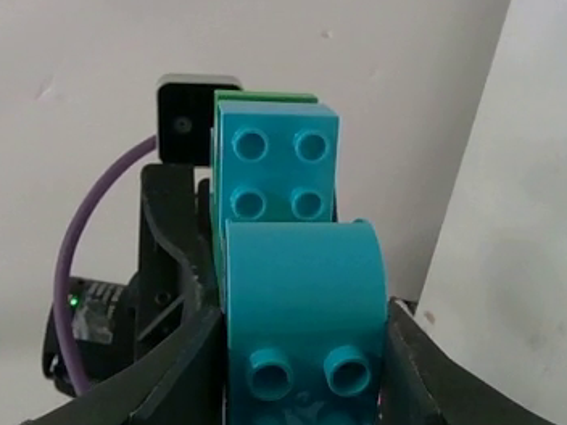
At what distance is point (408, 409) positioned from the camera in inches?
3.69

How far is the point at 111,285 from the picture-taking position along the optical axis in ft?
1.137

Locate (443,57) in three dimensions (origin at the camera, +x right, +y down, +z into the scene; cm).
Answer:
(17.8, -17.2, 70.2)

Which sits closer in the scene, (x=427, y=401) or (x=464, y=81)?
(x=427, y=401)

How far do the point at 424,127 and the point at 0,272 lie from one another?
1.628 feet

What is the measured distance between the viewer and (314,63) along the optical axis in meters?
0.693

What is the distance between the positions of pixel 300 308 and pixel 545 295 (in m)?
0.369

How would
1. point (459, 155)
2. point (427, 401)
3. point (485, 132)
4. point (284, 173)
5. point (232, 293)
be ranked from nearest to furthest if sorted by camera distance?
point (427, 401) < point (232, 293) < point (284, 173) < point (485, 132) < point (459, 155)

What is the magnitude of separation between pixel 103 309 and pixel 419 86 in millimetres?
488

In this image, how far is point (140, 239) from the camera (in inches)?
10.64

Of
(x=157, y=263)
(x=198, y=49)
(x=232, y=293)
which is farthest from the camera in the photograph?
(x=198, y=49)

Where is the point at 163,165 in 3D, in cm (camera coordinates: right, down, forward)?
(-5.2, -2.1, 28.3)

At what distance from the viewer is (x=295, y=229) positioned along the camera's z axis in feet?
0.452

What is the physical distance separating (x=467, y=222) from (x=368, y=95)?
19.1 centimetres

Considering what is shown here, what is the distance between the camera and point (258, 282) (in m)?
0.127

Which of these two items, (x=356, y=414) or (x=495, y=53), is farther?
(x=495, y=53)

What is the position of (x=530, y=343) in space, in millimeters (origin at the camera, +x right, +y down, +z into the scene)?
(178, 95, 444)

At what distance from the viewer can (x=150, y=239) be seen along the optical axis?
0.267m

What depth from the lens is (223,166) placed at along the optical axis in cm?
16.9

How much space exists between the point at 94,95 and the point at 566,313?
0.507m

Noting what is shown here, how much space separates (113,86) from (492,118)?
387 mm

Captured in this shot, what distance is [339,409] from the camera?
0.128 m

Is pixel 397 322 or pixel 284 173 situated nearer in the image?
pixel 397 322
